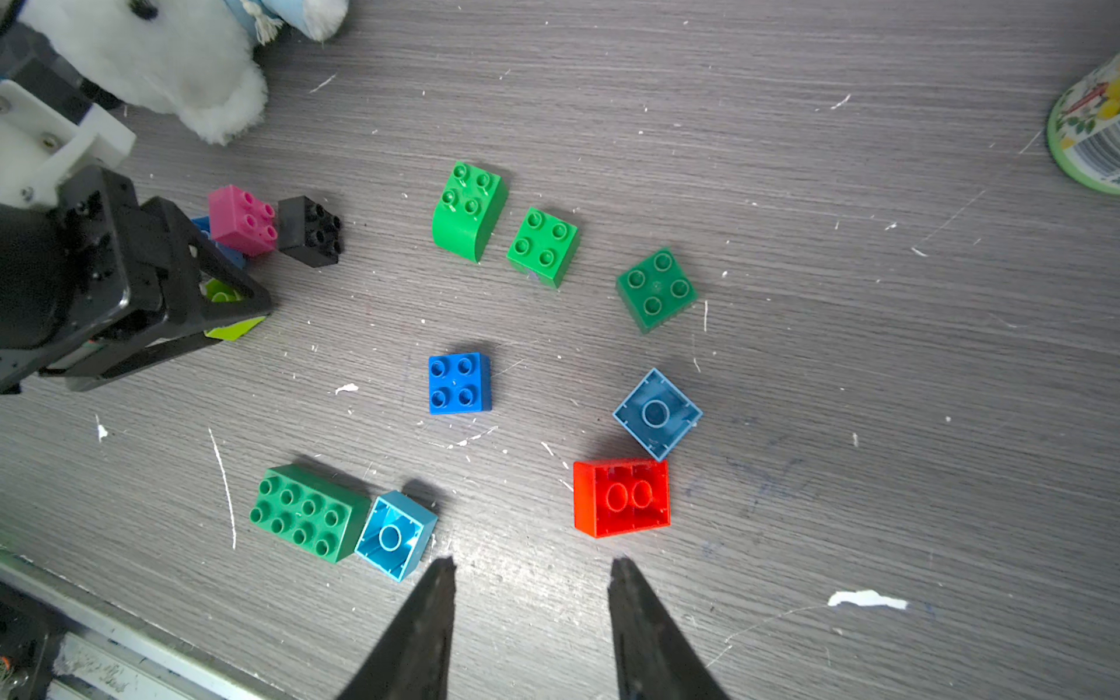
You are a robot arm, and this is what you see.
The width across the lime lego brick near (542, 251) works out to 3.3 centimetres.
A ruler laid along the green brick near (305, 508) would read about 6.8 centimetres.
